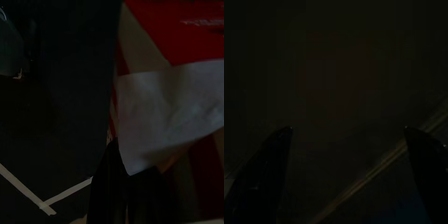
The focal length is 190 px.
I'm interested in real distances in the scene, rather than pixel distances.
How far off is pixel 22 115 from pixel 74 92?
0.204 m

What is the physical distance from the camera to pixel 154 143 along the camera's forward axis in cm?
7.0

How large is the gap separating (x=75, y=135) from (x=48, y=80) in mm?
242

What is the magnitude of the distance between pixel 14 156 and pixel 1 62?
21.02 inches

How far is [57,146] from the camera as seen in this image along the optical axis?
75.2cm

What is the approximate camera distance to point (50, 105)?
0.677m

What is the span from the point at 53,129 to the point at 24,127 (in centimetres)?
10.3

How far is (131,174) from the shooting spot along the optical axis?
0.232 feet

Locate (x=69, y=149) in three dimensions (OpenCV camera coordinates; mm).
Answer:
(-176, 153, 770)

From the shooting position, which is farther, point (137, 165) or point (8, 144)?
point (8, 144)

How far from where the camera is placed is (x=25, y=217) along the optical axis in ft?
2.780

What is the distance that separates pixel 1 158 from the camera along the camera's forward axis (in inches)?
27.90

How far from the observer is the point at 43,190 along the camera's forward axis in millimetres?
823

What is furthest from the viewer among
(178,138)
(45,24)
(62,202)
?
(62,202)

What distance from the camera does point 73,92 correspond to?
0.677 metres

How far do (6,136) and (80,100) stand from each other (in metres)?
0.305

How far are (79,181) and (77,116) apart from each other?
1.062ft

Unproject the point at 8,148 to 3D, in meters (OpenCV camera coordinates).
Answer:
(-0.393, 0.137, 0.700)

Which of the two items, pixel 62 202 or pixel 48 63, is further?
pixel 62 202

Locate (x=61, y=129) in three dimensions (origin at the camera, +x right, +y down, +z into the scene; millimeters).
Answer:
(-197, 66, 726)

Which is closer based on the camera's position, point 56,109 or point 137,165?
point 137,165

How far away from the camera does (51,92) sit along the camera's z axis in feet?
2.158

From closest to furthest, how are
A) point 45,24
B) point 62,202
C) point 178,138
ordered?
point 178,138
point 45,24
point 62,202
